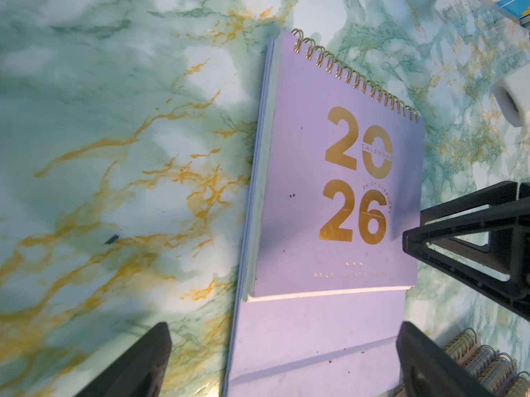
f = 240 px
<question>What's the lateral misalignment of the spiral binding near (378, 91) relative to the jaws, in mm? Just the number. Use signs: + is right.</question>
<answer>+75</answer>
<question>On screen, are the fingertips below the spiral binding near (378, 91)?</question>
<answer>yes</answer>
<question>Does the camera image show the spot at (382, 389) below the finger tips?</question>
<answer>yes</answer>
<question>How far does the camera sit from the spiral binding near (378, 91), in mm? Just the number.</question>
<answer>182</answer>
